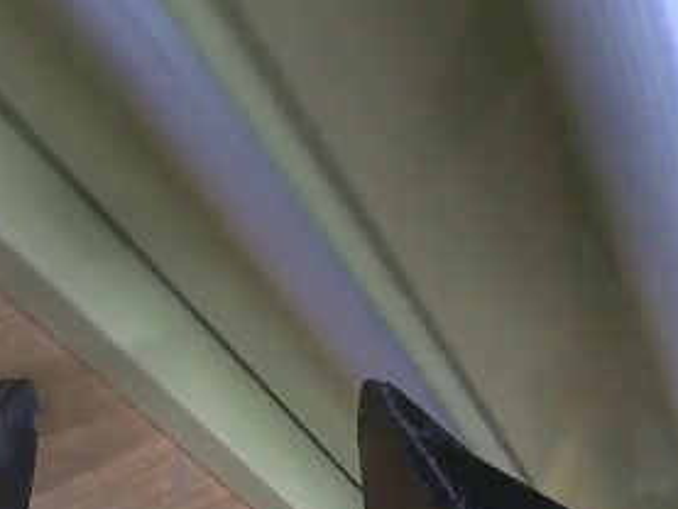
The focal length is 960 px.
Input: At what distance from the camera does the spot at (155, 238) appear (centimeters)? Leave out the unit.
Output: 19.2
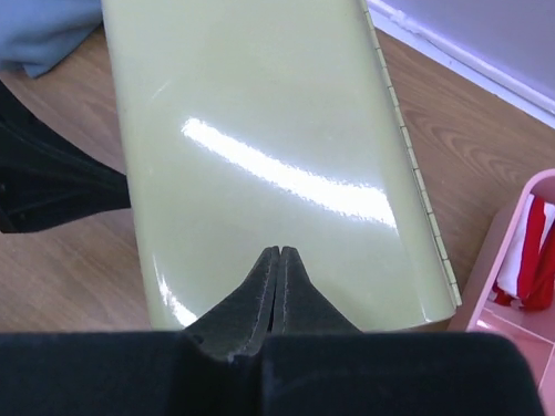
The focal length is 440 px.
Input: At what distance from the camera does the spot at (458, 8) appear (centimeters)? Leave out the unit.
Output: 38.6
